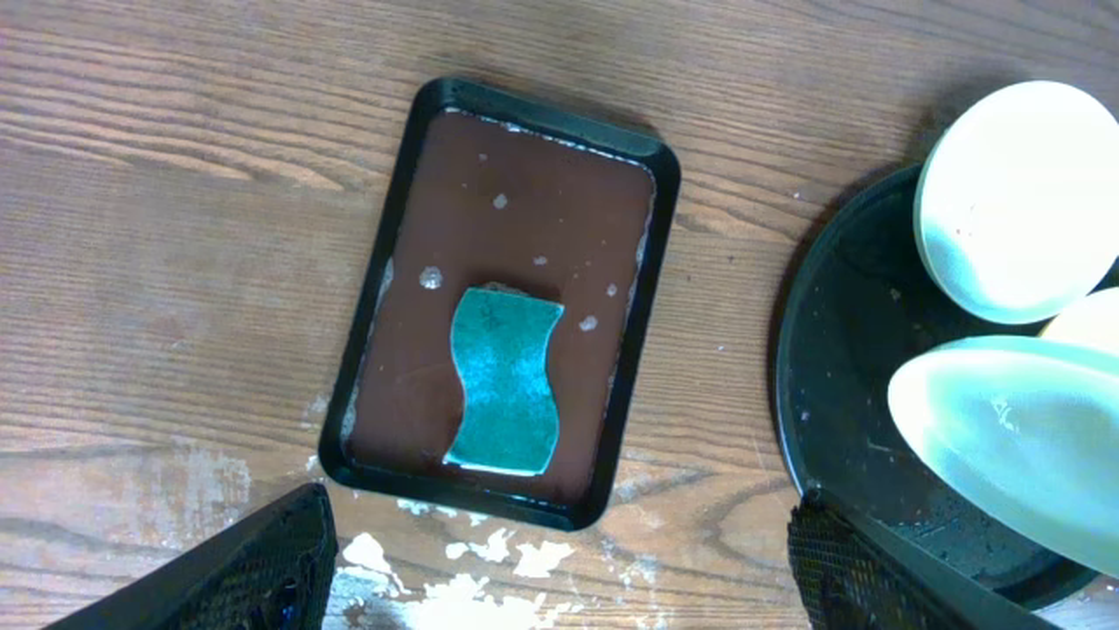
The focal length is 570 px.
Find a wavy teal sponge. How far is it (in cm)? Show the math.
Pixel: (509, 384)
Edges: (498, 471), (510, 291)
Size in the image = sqrt((510 - 498)^2 + (471 - 291)^2) = 180 px
Physical size: about 12.4 cm
Depth = focal length * physical size / size in the image = 570 * 12.4 / 180 = 39.3 cm
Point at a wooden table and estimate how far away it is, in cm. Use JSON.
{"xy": [177, 210], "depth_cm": 37.7}
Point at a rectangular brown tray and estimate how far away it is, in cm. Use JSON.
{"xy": [404, 247], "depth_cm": 39.3}
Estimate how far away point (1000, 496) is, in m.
0.386
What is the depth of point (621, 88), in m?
0.433
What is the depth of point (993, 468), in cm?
38.2
